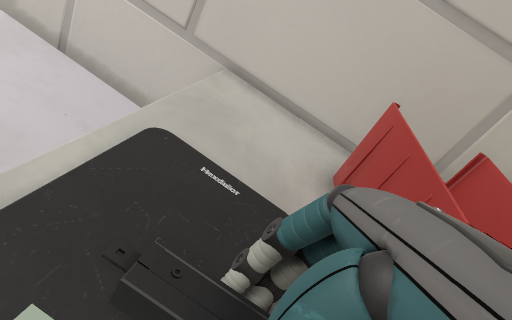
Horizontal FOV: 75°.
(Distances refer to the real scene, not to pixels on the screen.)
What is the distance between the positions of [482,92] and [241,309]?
0.463m

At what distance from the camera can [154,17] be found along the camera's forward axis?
1.841 ft

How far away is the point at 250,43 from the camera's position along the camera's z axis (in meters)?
0.525

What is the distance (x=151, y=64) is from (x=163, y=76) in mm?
30

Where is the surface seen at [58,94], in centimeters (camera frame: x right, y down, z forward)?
(-31.1, -10.3, 52.8)

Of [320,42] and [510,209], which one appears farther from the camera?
[320,42]

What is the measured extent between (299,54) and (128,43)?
0.310 meters

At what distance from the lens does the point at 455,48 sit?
0.440 metres

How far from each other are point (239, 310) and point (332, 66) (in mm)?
428

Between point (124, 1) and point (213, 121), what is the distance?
32.0 centimetres

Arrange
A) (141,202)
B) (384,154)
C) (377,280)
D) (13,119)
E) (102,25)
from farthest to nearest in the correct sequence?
(102,25)
(13,119)
(384,154)
(141,202)
(377,280)

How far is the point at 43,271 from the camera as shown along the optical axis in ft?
0.584

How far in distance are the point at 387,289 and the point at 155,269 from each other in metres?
0.099

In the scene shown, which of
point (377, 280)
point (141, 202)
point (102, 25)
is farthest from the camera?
point (102, 25)

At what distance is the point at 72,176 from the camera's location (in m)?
0.230

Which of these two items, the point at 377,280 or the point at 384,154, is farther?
the point at 384,154

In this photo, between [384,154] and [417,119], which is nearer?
[384,154]

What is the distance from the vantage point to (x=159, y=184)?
0.867 ft

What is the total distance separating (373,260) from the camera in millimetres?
75

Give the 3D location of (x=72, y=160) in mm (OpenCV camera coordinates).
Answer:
(-144, 0, 263)

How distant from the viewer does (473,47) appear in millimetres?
433

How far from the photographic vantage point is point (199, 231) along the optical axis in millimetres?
249

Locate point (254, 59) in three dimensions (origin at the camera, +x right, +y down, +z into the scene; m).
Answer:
(-0.002, -0.160, 0.534)
